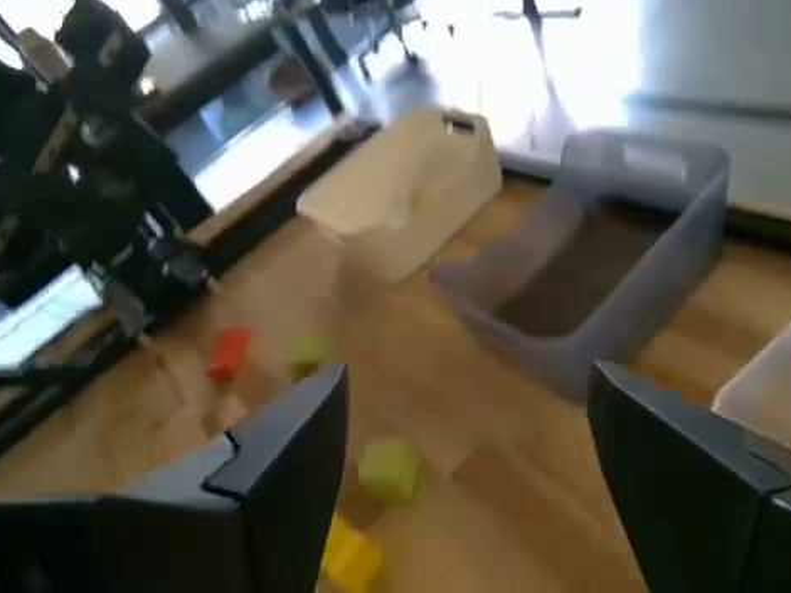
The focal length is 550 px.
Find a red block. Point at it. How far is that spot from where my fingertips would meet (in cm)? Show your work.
Where the fingertips would meet: pixel (475, 384), depth ≈ 10.9 cm
Red block: pixel (231, 341), depth ≈ 59.3 cm
Ahead = object depth - fingertip depth = 59.3 - 10.9 = 48.4 cm
Right of the fingertips ≈ -21.9 cm
Down from the fingertips ≈ 3.5 cm
Distance = √(ahead² + right² + down²) = √(48.4² + (-21.9)² + 3.5²) = 53.2 cm
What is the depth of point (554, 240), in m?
0.49
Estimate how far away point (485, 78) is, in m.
2.76
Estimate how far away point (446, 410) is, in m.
0.42
